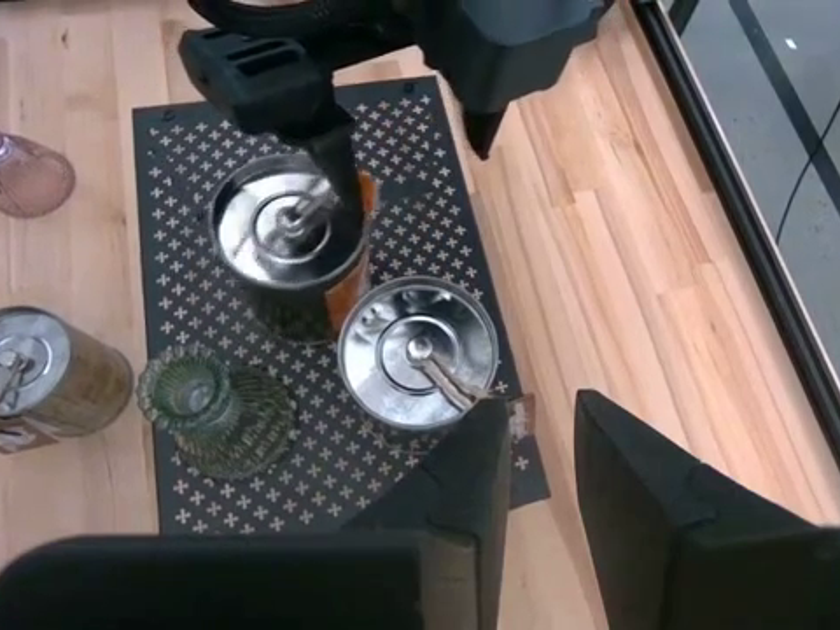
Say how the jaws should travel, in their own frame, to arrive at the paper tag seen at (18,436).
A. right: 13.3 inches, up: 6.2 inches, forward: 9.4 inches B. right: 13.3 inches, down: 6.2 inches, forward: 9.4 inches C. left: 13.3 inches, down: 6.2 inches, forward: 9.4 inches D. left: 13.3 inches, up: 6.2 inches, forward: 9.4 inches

C. left: 13.3 inches, down: 6.2 inches, forward: 9.4 inches

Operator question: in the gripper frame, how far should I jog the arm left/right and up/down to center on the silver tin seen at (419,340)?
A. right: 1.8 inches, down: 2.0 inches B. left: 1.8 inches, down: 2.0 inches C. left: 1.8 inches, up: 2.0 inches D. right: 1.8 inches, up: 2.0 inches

B. left: 1.8 inches, down: 2.0 inches

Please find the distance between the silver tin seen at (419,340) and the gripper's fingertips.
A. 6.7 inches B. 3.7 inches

A. 6.7 inches

